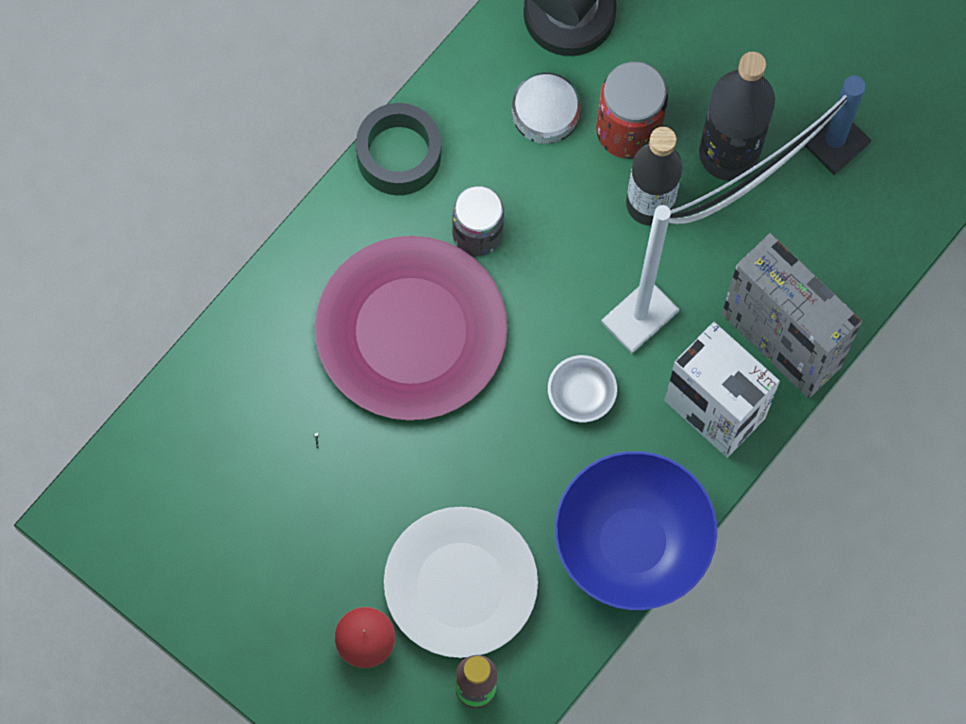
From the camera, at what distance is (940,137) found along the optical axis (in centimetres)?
392.8

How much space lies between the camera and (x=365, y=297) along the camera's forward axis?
385.4cm

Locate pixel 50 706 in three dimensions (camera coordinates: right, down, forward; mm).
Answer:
(-644, 513, 4668)

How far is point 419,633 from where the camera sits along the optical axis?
3727 mm

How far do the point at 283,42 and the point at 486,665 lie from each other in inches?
64.46

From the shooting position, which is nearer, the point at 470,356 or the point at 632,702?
the point at 470,356

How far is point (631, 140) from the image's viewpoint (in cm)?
384.4

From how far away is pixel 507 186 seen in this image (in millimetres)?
3902

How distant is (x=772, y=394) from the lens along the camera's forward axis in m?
3.697

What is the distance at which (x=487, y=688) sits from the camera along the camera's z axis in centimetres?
363.1

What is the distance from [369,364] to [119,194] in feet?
3.850

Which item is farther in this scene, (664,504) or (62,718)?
(62,718)

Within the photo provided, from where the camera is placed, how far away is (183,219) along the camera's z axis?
488.2cm

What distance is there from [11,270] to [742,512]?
3.896ft

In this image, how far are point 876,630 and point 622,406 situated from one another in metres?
1.048

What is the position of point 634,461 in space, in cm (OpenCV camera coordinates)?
(18.1, 11.9, 375.9)

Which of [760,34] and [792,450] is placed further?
[792,450]

